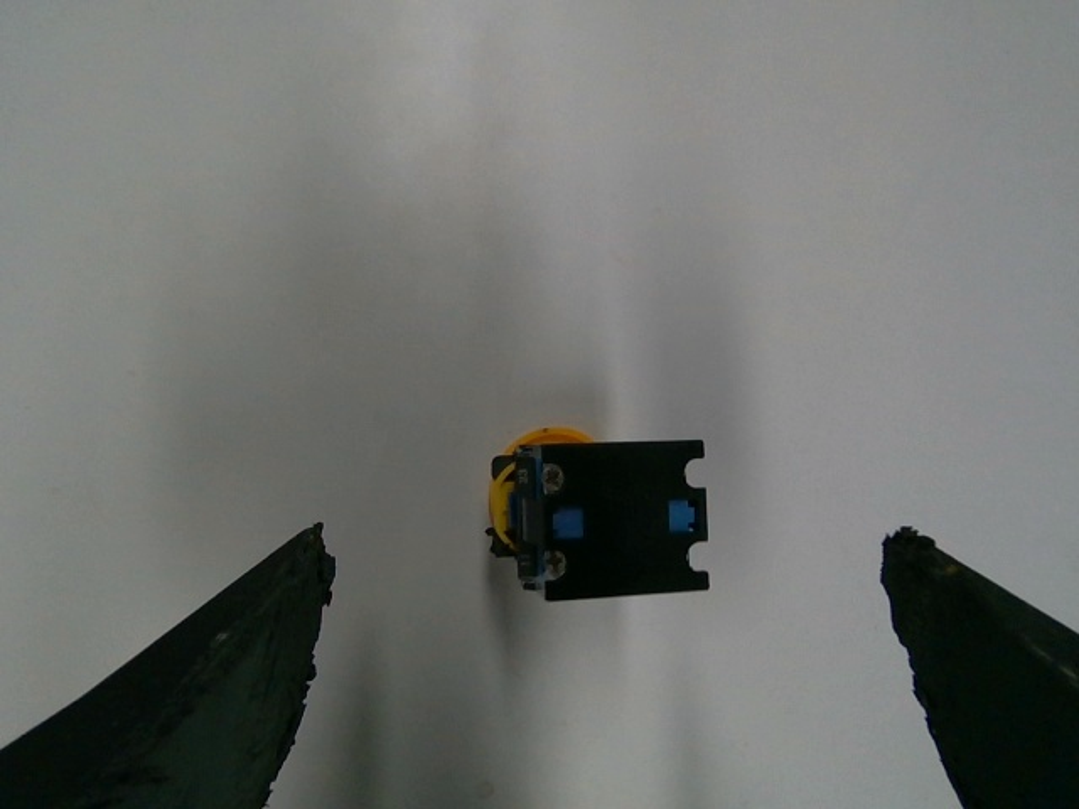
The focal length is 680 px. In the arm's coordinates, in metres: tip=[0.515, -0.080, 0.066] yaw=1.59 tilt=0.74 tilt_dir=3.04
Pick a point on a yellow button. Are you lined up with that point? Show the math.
Yellow button: at (621, 518)
Going straight down, the gripper lands at: (574, 556)
Error right in the picture ≈ 0.009 m
Error up in the picture ≈ 0.007 m
Picture right, in the arm's axes = (cos(yaw), sin(yaw)) = (cos(1.59), sin(1.59)) = (-0.019, 1.000)
Picture up, in the arm's axes = (-sin(yaw), cos(yaw)) = (-1.000, -0.019)
Move = error right × picture right + error up × picture up = 0.009 × (-0.019, 1.000) + 0.007 × (-1.000, -0.019) = (-0.007, 0.009) m
Target = tip + move = (0.515, -0.080) + (-0.007, 0.009) = (0.508, -0.071) m
Length of the move = √((-0.007)² + 0.009²) = 0.011 m
Lined up (within 0.02 m)? 0.011 < 0.02, so yes
